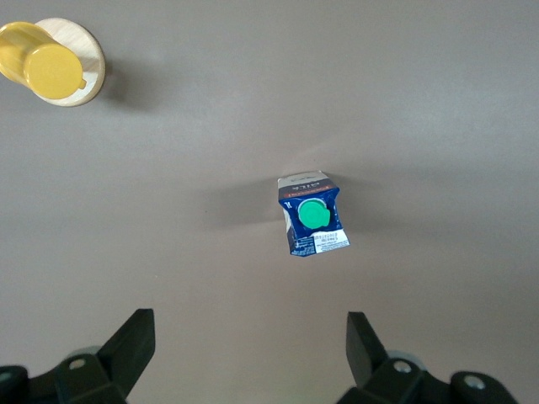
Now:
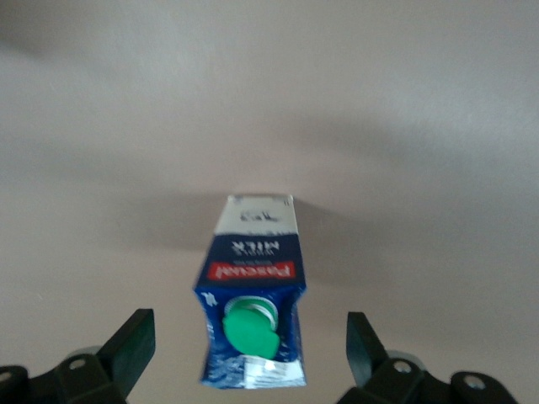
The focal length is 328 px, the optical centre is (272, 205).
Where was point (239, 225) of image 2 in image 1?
[292, 183]
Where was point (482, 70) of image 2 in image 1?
[427, 65]
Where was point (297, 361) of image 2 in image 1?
[342, 230]
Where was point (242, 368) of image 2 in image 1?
[312, 242]
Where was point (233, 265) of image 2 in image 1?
[296, 192]
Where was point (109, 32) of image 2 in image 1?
[192, 88]
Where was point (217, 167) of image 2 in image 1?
[268, 160]
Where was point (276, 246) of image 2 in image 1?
[317, 183]
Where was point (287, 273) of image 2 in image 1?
[327, 188]
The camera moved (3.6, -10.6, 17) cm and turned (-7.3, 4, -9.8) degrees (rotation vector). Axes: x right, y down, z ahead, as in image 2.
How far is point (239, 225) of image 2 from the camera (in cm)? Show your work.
Same point in image 1: (292, 183)
Lens distortion: small
Without the rotation = (292, 183) rotated by (7.3, -4, 9.8) degrees = (276, 143)
Shift in y = 143 - 225 = -82 px
Pixels from centre = 143 - 205 = -62 px
Depth = (focal length · move down - pixels from centre · move ahead) / shift = (328 · (-10.6) - (-62) · 17) / (-82) = (-3476.8 - (-1054)) / (-82) = -2422.8 / (-82) = 29.5 cm
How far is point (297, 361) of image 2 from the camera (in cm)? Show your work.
Same point in image 1: (342, 230)
Lens distortion: small
Without the rotation = (342, 230) rotated by (7.3, -4, 9.8) degrees = (317, 198)
Shift in y = 198 - 361 = -163 px
Pixels from centre = 198 - 205 = -7 px
Depth = (focal length · move down - pixels from centre · move ahead) / shift = (328 · (-10.6) - (-7) · 17) / (-163) = (-3476.8 - (-119)) / (-163) = -3357.8 / (-163) = 20.6 cm
